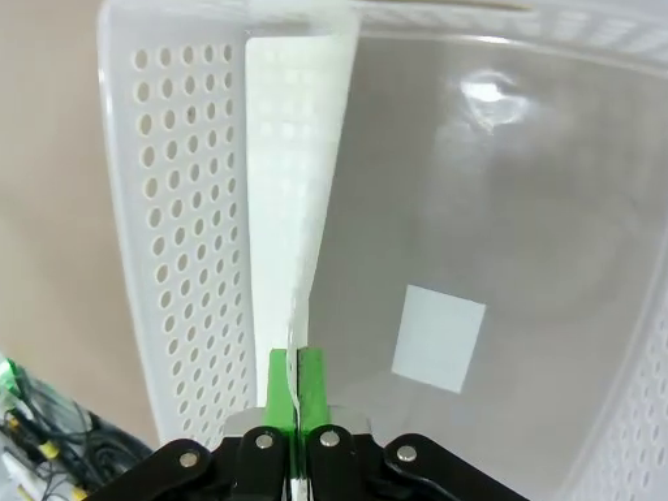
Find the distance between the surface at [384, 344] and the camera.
Close to 22.1 cm.
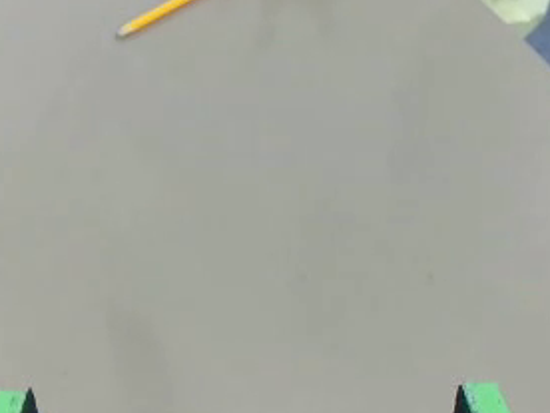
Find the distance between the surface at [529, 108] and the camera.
Close to 54.3 cm.
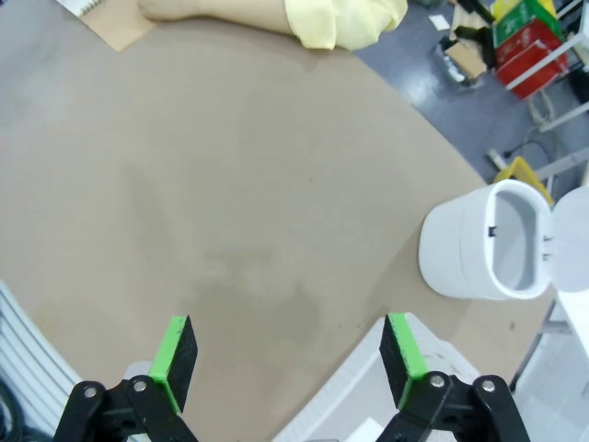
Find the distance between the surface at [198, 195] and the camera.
Close to 39.2 cm.
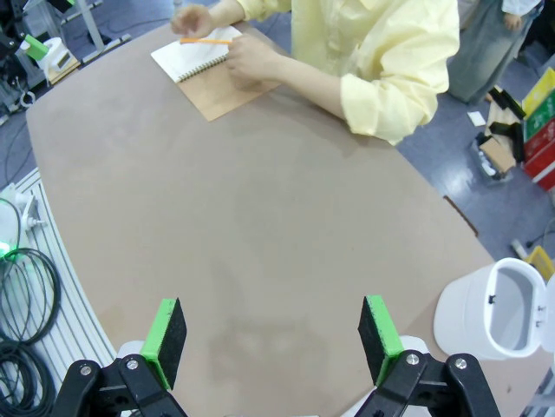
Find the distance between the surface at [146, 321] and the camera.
Close to 42.2 cm.
